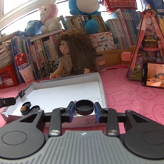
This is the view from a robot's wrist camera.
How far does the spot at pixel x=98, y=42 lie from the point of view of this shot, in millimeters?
477 millimeters
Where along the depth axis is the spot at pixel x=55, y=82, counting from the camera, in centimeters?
40.9 centimeters
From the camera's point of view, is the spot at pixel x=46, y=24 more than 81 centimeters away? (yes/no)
no
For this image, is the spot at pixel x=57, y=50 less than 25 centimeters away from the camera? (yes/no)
no
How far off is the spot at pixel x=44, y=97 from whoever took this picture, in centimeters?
34.2 centimeters
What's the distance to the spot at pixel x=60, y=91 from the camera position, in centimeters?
36.0 centimeters
